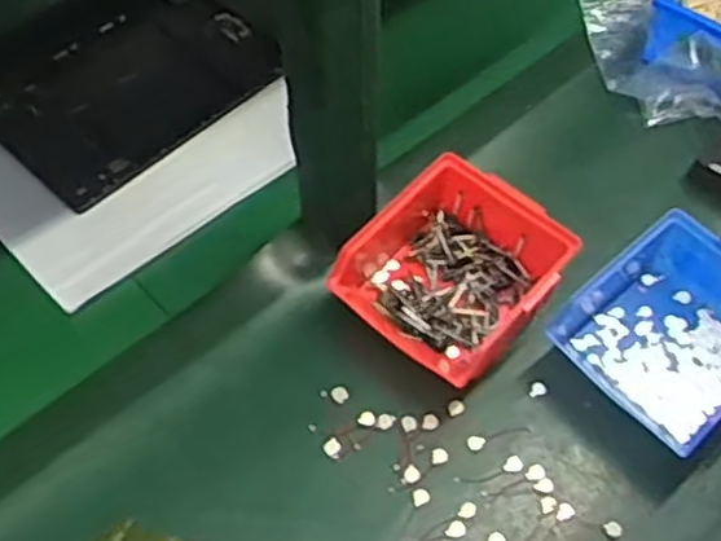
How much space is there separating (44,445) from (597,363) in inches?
14.73

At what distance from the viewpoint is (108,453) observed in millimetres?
589

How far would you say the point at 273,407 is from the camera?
59.7cm

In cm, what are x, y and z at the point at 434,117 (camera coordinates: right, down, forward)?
(6.2, -12.9, 74.8)

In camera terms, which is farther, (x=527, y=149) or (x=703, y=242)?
(x=527, y=149)

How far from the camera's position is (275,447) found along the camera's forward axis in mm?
582

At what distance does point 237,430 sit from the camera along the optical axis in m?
0.591

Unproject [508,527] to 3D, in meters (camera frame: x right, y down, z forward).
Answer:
(0.092, 0.160, 0.550)

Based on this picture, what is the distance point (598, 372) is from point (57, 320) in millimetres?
383

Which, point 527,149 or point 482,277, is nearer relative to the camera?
point 482,277

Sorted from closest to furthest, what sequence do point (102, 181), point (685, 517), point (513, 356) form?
1. point (685, 517)
2. point (513, 356)
3. point (102, 181)

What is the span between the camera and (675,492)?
1.827ft

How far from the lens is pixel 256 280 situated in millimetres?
654

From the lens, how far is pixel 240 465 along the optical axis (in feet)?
1.898

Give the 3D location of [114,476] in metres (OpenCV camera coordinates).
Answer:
(-0.158, 0.133, 0.580)

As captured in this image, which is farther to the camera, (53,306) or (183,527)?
(53,306)

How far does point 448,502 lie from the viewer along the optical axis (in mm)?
557

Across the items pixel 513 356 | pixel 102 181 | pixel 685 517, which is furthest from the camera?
pixel 102 181

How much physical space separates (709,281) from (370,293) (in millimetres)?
238

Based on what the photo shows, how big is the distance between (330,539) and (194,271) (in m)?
0.222

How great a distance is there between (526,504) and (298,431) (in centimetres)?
15.3

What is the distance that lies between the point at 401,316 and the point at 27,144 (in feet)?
1.135

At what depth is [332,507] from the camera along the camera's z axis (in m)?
0.559
